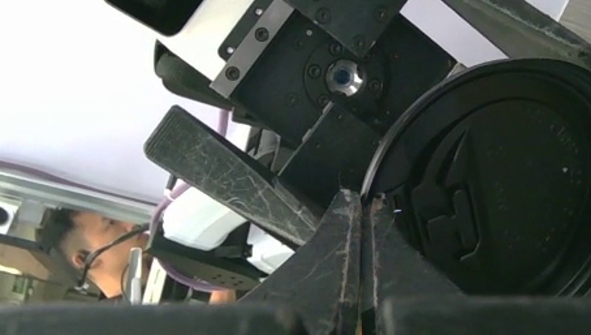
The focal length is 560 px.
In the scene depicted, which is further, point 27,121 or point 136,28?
point 27,121

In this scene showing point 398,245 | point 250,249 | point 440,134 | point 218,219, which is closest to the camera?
point 398,245

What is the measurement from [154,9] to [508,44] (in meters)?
0.14

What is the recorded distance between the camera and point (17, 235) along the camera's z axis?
80.8cm

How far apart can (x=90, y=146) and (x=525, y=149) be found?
719 millimetres

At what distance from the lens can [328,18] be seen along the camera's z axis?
0.22 meters

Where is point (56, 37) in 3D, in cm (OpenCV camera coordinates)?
(-28.6, -15.9, 72.1)

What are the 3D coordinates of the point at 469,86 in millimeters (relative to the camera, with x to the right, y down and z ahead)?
(43, -20, 134)

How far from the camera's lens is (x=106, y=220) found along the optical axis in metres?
0.84

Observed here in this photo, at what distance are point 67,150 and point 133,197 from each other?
104mm

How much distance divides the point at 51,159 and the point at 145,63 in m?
0.19

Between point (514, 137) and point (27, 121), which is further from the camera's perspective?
point (27, 121)

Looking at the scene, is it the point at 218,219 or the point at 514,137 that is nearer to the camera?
the point at 514,137

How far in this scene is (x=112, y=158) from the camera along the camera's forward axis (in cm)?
79.2

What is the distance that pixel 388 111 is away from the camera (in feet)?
0.81

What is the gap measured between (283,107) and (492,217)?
0.389 ft

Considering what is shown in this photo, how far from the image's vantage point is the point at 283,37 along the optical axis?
0.785 feet

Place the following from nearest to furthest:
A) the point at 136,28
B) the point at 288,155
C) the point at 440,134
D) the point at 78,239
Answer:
the point at 440,134 → the point at 288,155 → the point at 136,28 → the point at 78,239

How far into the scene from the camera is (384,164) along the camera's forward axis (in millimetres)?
139

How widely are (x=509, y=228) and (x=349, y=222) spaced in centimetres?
5.7

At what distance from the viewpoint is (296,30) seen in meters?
0.24

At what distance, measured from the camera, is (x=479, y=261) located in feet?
0.50

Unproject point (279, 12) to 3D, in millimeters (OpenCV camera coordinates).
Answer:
(-6, -63, 231)
